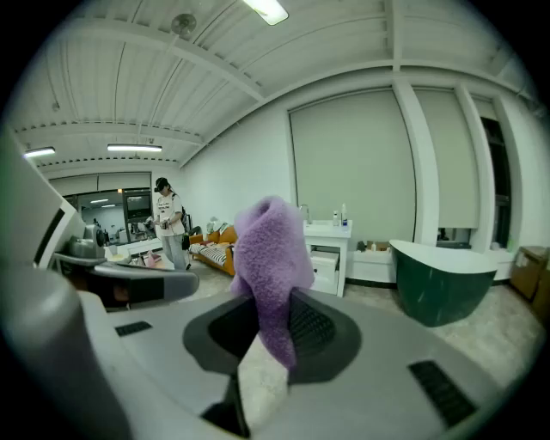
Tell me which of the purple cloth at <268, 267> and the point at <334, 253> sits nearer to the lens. the purple cloth at <268, 267>
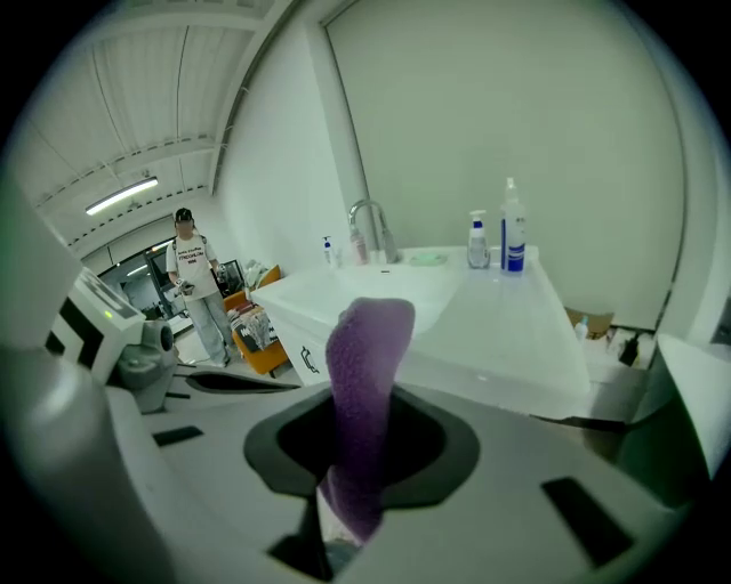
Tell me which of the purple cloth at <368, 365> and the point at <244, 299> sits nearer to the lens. the purple cloth at <368, 365>
